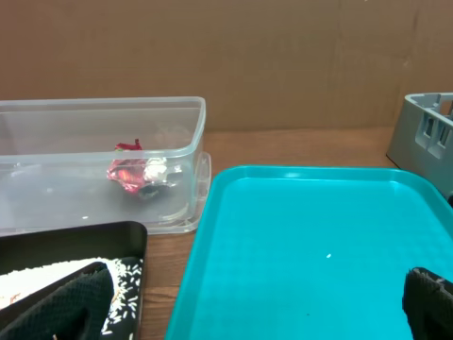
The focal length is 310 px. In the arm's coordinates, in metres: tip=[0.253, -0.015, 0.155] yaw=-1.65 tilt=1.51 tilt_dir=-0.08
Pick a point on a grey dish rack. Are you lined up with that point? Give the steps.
Grey dish rack: at (435, 149)
Spot straight below the gripper: below the picture
Error right in the picture ≈ 0.243 m
Error up in the picture ≈ 0.311 m
Picture right, in the arm's axes = (cos(yaw), sin(yaw)) = (cos(-1.65), sin(-1.65)) = (-0.079, -0.997)
Picture up, in the arm's axes = (-sin(yaw), cos(yaw)) = (0.997, -0.079)
Move = error right · picture right + error up · picture up = 0.243 · (-0.079, -0.997) + 0.311 · (0.997, -0.079) = (0.291, -0.267) m
Goal = tip + move = (0.253, -0.015) + (0.291, -0.267) = (0.544, -0.282) m
Length of the move = √(0.291² + (-0.267)²) = 0.395 m
Lined up (within 0.02 m)? 0.395 ≥ 0.02, so no
